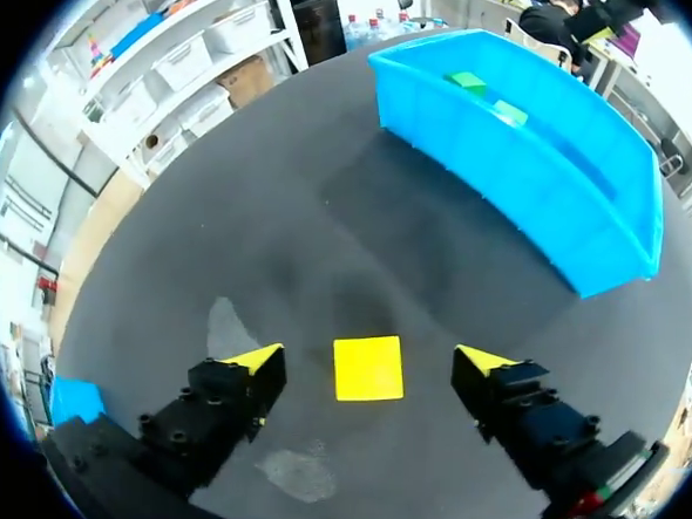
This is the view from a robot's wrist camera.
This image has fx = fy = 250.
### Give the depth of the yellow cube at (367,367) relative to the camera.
roughly 0.105 m

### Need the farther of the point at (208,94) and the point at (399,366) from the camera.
the point at (208,94)

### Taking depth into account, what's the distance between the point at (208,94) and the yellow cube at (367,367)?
roughly 1.553 m

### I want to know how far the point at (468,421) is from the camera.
roughly 0.110 m

